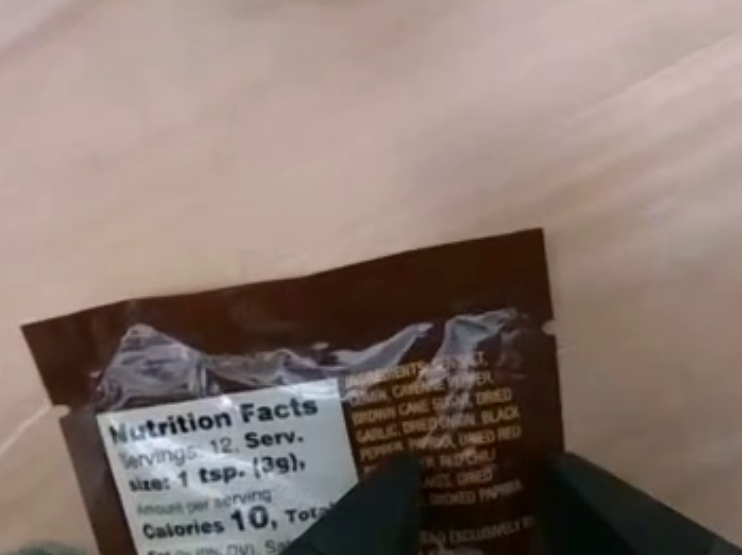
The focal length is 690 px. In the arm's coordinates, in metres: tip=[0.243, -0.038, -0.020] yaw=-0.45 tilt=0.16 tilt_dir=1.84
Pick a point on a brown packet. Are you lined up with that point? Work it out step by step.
Brown packet: pixel (304, 412)
Where the gripper would land: (477, 486)
Error right in the picture ≈ -0.026 m
Error up in the picture ≈ 0.014 m
Picture right, in the arm's axes = (cos(yaw), sin(yaw)) = (cos(-0.45), sin(-0.45)) = (0.900, -0.435)
Picture up, in the arm's axes = (-sin(yaw), cos(yaw)) = (0.435, 0.900)
Move = error right × picture right + error up × picture up = -0.026 × (0.900, -0.435) + 0.014 × (0.435, 0.900) = (-0.017, 0.024) m
Goal = tip + move = (0.243, -0.038) + (-0.017, 0.024) = (0.226, -0.014) m
Distance to move = √((-0.017)² + 0.024²) = 0.029 m
Lined up (within 0.02 m)? 0.029 ≥ 0.02, so no
